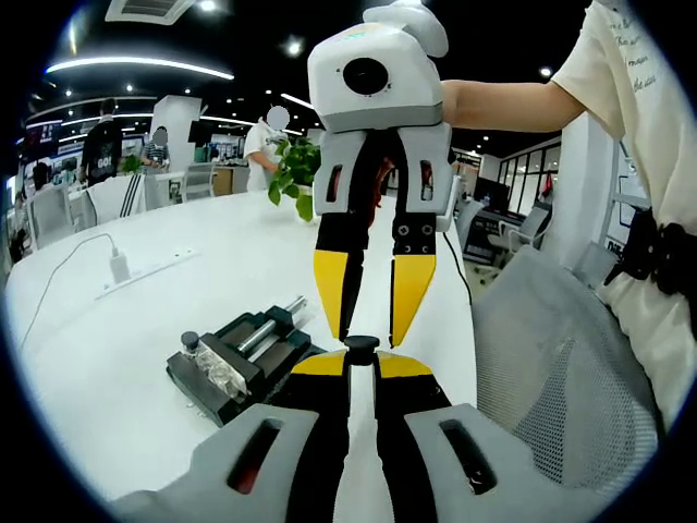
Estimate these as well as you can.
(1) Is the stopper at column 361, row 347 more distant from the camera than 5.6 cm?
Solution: Yep
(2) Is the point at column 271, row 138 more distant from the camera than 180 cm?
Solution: Nope
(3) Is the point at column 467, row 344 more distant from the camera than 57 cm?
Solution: Nope
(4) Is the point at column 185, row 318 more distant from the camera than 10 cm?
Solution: Yep
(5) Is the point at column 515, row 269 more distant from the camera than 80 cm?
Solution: Nope
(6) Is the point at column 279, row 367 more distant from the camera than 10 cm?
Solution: Yep
